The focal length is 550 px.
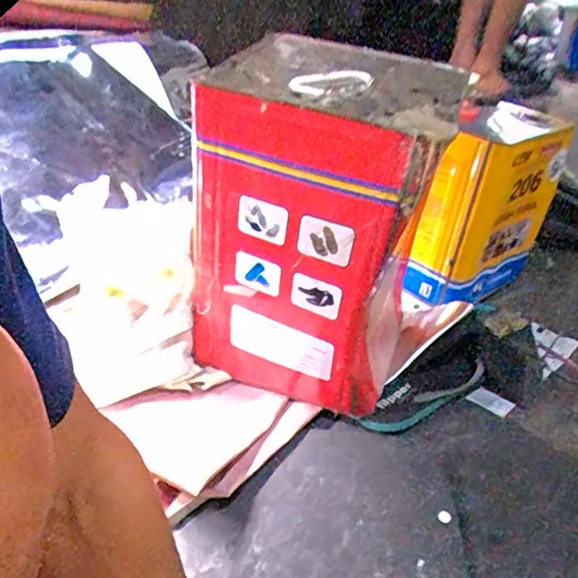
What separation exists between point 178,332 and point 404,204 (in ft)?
1.003

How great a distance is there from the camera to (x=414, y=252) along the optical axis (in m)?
0.857

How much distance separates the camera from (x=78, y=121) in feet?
2.845

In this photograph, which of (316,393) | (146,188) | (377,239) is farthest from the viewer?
(146,188)

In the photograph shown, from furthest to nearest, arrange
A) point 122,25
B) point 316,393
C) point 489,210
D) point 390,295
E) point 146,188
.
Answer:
point 122,25, point 489,210, point 146,188, point 390,295, point 316,393

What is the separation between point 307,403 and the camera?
661mm

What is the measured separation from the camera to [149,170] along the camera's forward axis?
874 millimetres

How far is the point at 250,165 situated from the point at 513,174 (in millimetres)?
495

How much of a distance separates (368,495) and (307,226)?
0.967 feet

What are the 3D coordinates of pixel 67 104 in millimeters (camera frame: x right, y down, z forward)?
(-352, -293, 876)

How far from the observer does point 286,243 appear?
52.7 centimetres

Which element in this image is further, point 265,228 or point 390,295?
point 390,295

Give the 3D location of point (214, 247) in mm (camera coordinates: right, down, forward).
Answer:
(-78, -43, 573)

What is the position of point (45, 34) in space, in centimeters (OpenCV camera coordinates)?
(-41.7, -43.6, 94.4)

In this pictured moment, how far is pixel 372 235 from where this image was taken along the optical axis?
493mm

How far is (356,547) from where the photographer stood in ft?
1.791

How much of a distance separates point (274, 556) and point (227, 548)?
4.8 cm

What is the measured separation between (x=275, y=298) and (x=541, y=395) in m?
0.395

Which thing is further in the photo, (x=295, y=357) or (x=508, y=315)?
(x=508, y=315)

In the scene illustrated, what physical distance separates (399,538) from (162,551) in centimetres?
28.2

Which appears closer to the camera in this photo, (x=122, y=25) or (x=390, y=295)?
(x=390, y=295)

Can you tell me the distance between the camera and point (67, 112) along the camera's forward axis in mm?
868

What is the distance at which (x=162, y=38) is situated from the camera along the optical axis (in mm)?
1171
